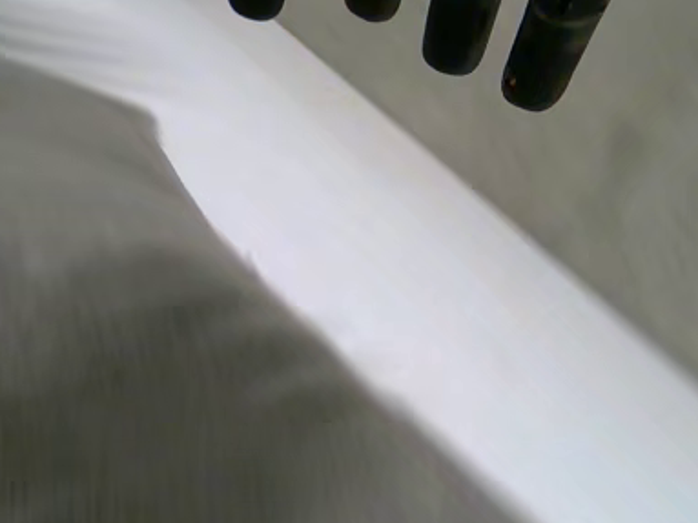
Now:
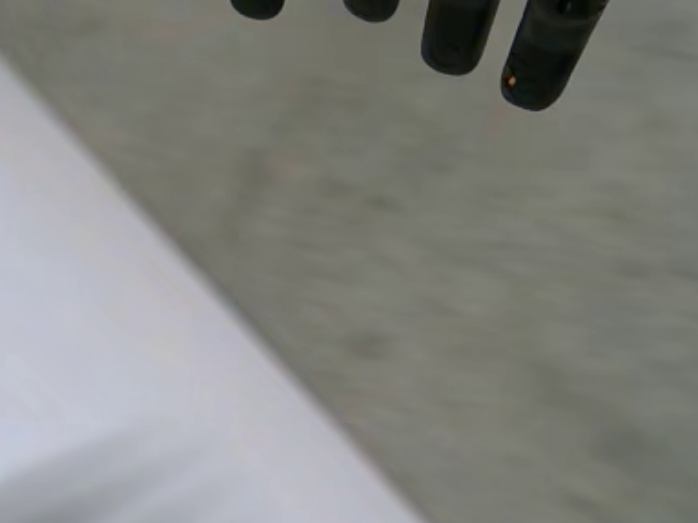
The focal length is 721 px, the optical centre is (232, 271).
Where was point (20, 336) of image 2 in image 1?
[470, 352]
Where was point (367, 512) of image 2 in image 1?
out of view
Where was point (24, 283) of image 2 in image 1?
[448, 293]
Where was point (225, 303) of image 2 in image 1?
[615, 310]
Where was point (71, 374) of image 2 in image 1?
[528, 394]
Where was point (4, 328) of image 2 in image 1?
[455, 344]
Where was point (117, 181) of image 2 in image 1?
[473, 179]
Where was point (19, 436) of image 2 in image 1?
[516, 467]
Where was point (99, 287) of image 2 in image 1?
[506, 295]
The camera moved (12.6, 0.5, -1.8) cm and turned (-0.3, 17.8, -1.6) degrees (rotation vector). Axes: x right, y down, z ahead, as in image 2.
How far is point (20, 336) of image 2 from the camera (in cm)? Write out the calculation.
Same point in image 1: (470, 352)
Lens distortion: small
Corrected for the turn = (470, 352) rotated by (0.3, -17.8, 1.6) degrees = (236, 347)
Parallax in x = 236 - 20 = 216 px
Pixels from centre = 236 - 232 = 4 px
Depth = (focal length * move right - pixels from centre * move ahead) / parallax = (721 * 12.6 - 4 * (-1.8)) / 216 = (9084.6 - (-7.2)) / 216 = 9091.8 / 216 = 42.1 cm
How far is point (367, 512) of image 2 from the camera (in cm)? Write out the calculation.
Same point in image 1: out of view, so can't triangulate
Depth by eye: about 55.3 cm
